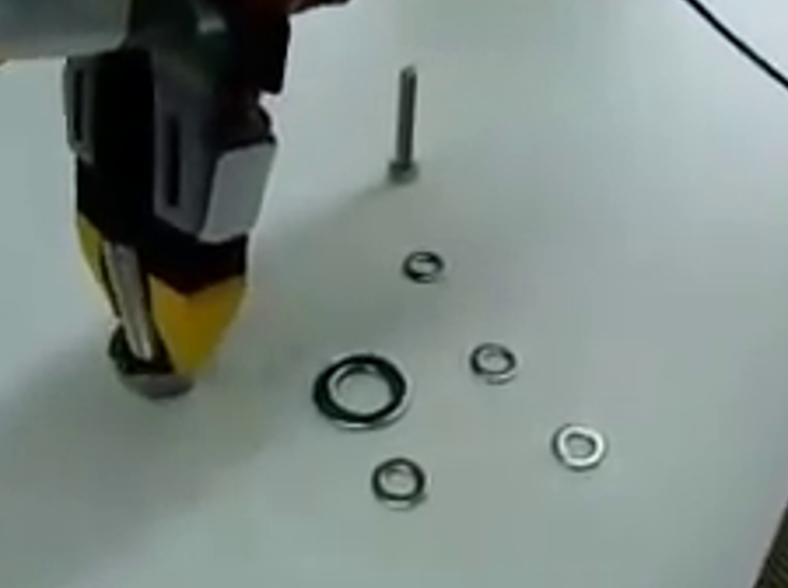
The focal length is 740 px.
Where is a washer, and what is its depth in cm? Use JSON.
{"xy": [348, 369], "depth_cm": 28.0}
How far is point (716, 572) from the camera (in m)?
0.22
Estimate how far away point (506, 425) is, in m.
0.27
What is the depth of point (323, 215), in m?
0.35
